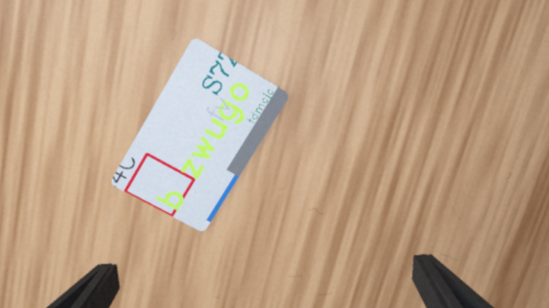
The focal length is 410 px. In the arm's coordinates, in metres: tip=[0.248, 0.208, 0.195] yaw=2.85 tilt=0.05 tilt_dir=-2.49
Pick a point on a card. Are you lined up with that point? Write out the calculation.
Card: pixel (199, 136)
Going straight down, the gripper lands at: (265, 152)
Error right in the picture: about -0.031 m
Error up in the picture: about 0.009 m
Picture right, in the arm's axes = (cos(yaw), sin(yaw)) = (cos(2.85), sin(2.85)) = (-0.958, 0.287)
Picture up, in the arm's axes = (-sin(yaw), cos(yaw)) = (-0.287, -0.958)
Move = error right * picture right + error up * picture up = -0.031 * (-0.958, 0.287) + 0.009 * (-0.287, -0.958) = (0.027, -0.018) m
New position = tip + move = (0.248, 0.208) + (0.027, -0.018) = (0.275, 0.190) m
Length of the move = sqrt(0.027^2 + (-0.018)^2) = 0.032 m
Lined up (within 0.02 m)? 0.032 >= 0.02, so no
